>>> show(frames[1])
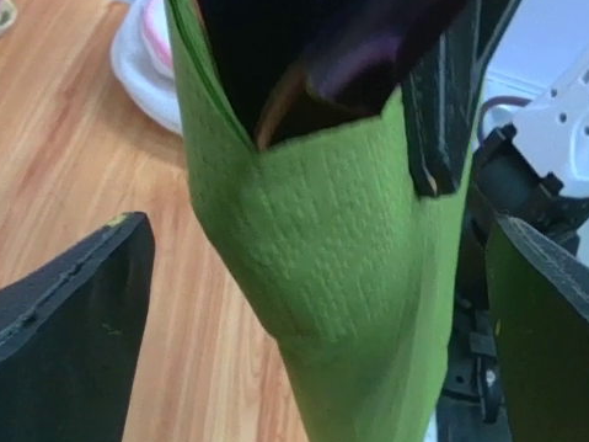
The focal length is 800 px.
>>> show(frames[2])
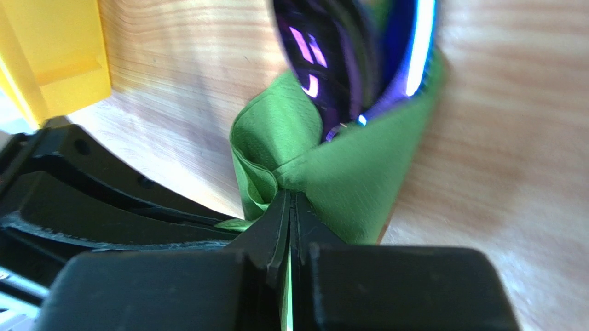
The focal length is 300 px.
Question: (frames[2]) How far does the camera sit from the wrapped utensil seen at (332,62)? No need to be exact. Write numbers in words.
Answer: four inches

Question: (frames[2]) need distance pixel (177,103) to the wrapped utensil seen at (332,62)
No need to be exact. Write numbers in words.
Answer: five inches

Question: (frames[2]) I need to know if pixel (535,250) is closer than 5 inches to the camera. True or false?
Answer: true

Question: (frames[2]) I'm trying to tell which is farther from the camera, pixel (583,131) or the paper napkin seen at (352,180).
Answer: the paper napkin seen at (352,180)

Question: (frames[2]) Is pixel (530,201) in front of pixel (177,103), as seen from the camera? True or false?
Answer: true

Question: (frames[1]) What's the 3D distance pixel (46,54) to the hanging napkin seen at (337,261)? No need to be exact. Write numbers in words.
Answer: twenty-four inches

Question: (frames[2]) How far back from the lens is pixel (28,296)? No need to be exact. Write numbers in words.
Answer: five inches

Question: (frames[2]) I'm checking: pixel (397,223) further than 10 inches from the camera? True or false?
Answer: false

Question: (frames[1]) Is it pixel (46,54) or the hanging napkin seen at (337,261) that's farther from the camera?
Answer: pixel (46,54)

